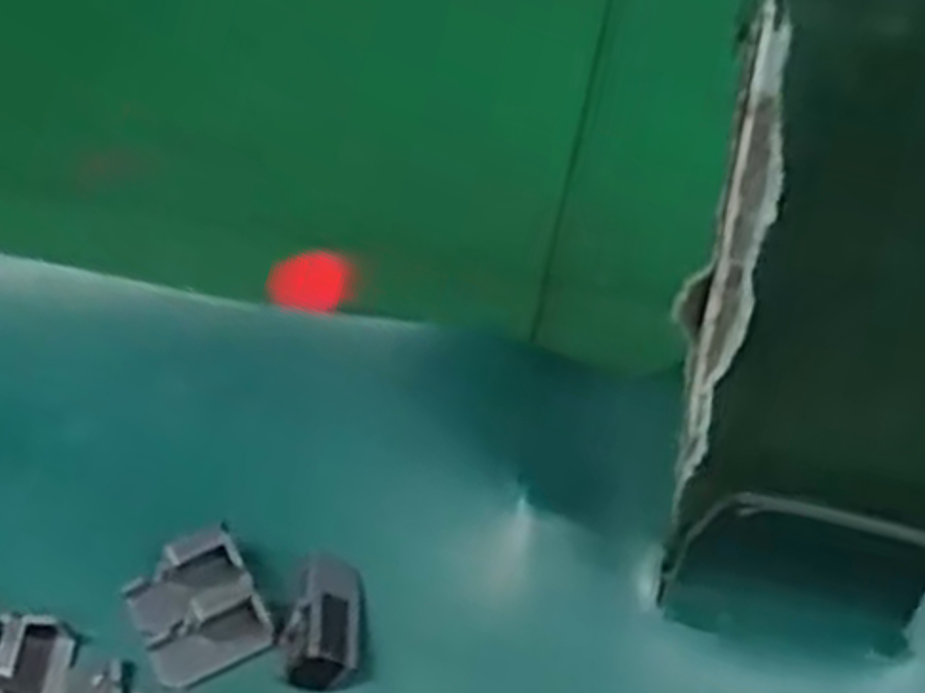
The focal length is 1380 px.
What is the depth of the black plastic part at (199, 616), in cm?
23.9
